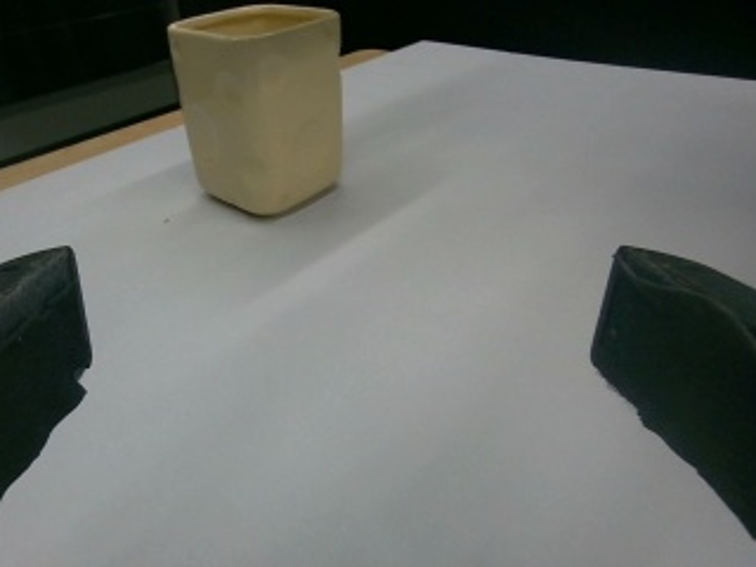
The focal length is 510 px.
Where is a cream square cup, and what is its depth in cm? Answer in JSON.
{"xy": [253, 53], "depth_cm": 26.6}
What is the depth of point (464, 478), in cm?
18.0
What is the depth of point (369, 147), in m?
0.421
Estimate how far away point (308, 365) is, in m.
0.228
